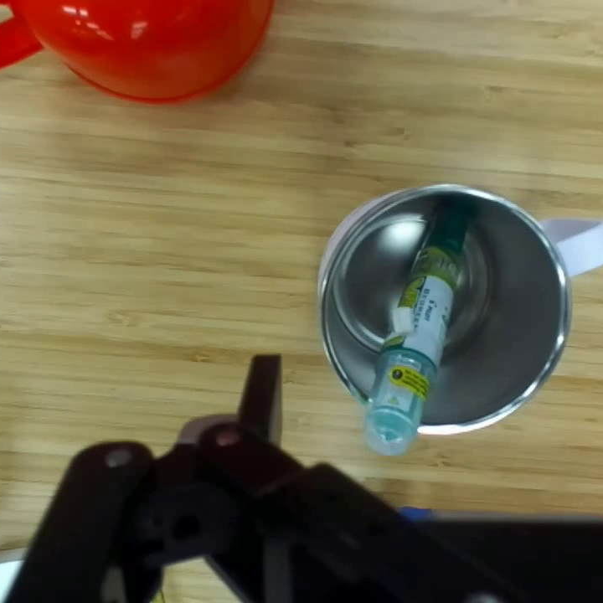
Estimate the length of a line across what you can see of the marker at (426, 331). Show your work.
Physical size ~ 2.1 cm
Endpoints: (392, 321), (445, 338)
Size in the image = sqrt((445 - 392)**2 + (338 - 321)**2) = 56 px
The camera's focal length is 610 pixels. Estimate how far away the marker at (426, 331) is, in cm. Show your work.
Depth = focal length * physical size / size in the image = 610 * 2.1 / 56 = 22.9 cm
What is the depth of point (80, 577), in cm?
8.1
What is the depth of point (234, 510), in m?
0.111
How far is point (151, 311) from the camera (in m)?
0.309
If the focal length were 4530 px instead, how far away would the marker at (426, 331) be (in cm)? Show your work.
Depth = focal length * physical size / size in the image = 4530 * 2.1 / 56 = 169.9 cm
